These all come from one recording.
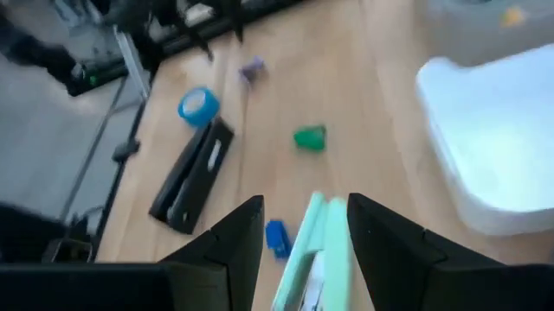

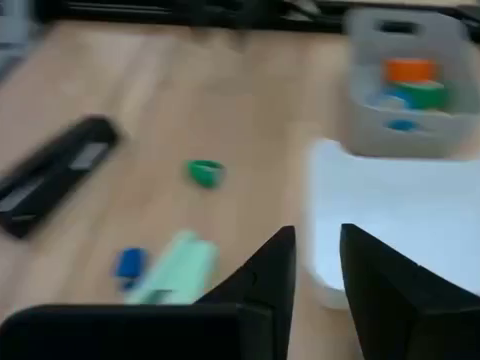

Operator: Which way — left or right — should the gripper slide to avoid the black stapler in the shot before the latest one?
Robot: right
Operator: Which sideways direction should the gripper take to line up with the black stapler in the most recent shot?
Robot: left
